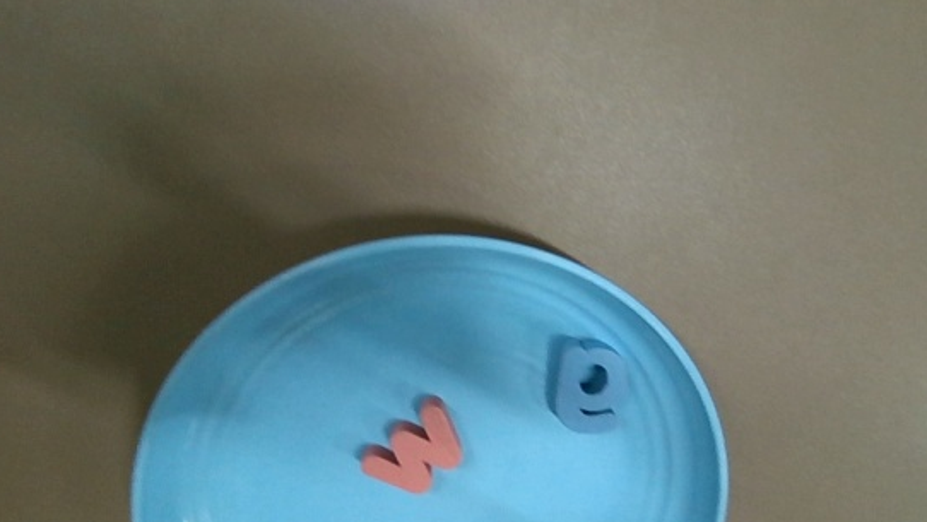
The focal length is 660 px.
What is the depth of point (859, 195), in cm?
23.2
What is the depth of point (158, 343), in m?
0.216
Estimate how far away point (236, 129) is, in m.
0.200
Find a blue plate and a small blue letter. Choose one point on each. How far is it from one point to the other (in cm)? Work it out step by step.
Blue plate: at (284, 368), depth ≈ 21.7 cm
Small blue letter: at (584, 385), depth ≈ 23.1 cm
Difference across the image ≈ 10.0 cm
Depth difference = 23.1 − 21.7 = 1.4 cm
Total distance = √(difference across the image² + depth difference²) = √(10.0² + 1.4²) = 10.1 cm
